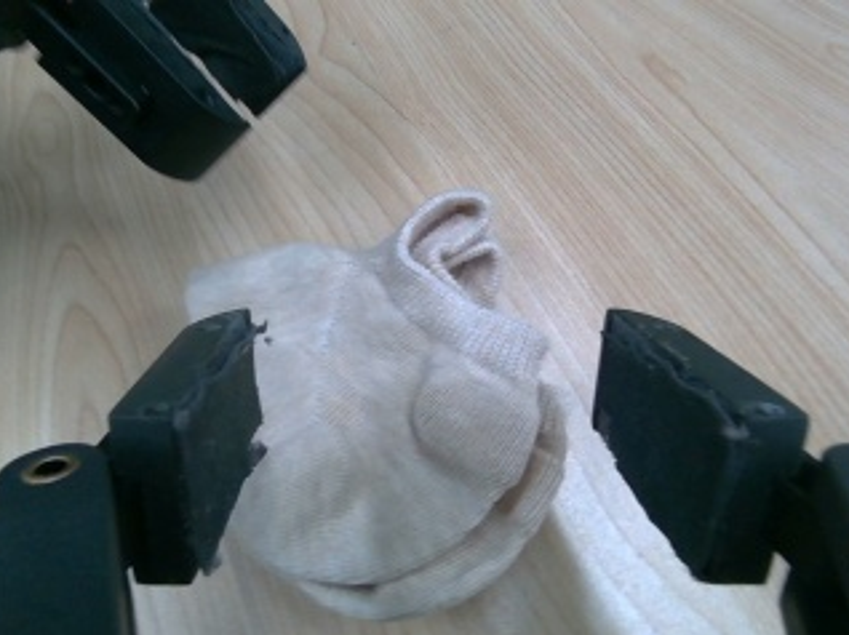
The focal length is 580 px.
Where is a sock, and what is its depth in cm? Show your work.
Position in the image: (404, 452)
Opposite edges: (329, 249), (442, 606)
Span in pixels = √((442 - 329)² + (606 - 249)²) = 374 px
True span ≈ 8.3 cm
Depth = focal length · true span / span in pixels = 580 · 8.3 / 374 = 12.9 cm
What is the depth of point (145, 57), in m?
0.114
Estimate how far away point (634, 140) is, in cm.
19.5
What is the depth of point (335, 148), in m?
0.212
